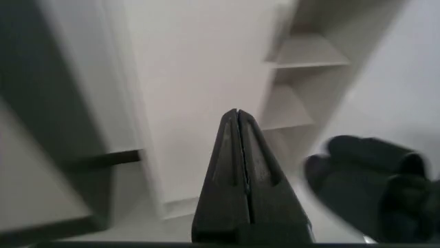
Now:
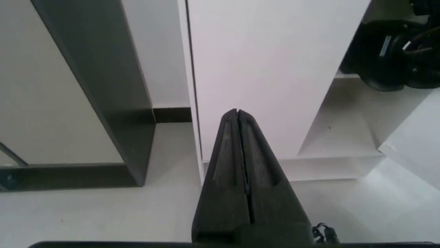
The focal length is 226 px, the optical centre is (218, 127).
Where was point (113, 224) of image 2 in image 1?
out of view
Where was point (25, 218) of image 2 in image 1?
out of view
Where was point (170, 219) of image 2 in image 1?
out of view
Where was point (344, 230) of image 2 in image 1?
out of view
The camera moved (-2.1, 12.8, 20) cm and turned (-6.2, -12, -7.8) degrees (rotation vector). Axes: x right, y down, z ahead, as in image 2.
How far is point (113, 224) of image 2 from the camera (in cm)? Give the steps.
In image 1: out of view, so can't triangulate
Depth by eye ≈ 68.2 cm
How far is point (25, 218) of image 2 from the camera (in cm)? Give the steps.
In image 1: out of view, so can't triangulate
Depth by eye ≈ 69.1 cm
